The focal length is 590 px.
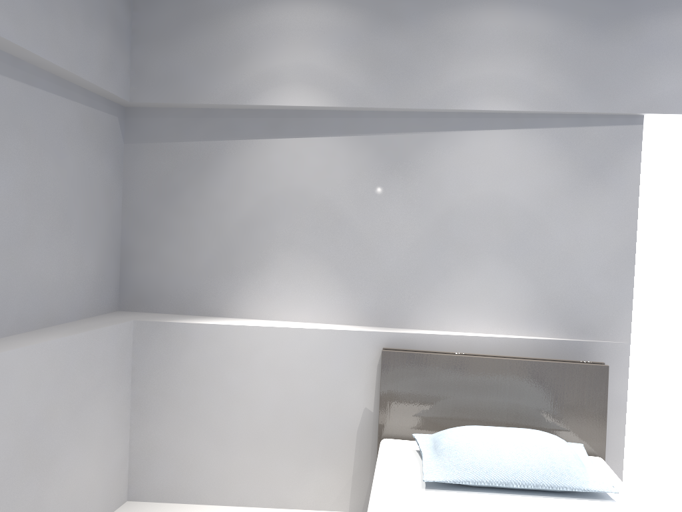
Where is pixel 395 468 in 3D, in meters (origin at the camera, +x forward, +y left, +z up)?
(2.40, -0.22, -0.86)

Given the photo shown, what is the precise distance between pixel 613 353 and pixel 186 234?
2.24m

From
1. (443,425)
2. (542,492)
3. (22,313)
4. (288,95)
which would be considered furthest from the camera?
(288,95)

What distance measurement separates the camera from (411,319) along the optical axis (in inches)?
118

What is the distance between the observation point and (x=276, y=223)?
3.08m

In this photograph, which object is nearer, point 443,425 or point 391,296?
point 443,425

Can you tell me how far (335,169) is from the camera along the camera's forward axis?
3.03 m

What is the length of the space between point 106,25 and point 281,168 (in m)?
1.05

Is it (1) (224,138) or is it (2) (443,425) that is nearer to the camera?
(2) (443,425)

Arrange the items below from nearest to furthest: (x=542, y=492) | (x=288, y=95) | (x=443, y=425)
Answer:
1. (x=542, y=492)
2. (x=443, y=425)
3. (x=288, y=95)

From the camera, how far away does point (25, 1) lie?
2.19 m

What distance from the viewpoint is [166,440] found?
2.92 meters

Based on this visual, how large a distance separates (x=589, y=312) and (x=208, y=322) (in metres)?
1.87

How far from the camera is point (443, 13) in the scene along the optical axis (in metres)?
2.89

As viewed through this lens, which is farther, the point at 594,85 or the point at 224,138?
the point at 224,138

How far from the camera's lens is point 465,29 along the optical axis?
2.88 metres

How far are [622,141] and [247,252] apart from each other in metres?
1.94

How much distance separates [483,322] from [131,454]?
186 cm

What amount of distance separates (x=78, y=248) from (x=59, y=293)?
25cm

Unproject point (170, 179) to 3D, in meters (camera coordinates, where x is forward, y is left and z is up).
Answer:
(3.15, 0.91, 0.41)

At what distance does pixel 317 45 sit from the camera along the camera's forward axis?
2.95 m

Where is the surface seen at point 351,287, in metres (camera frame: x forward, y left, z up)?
(3.04, -0.06, -0.16)

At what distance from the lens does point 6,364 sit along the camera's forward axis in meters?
2.07
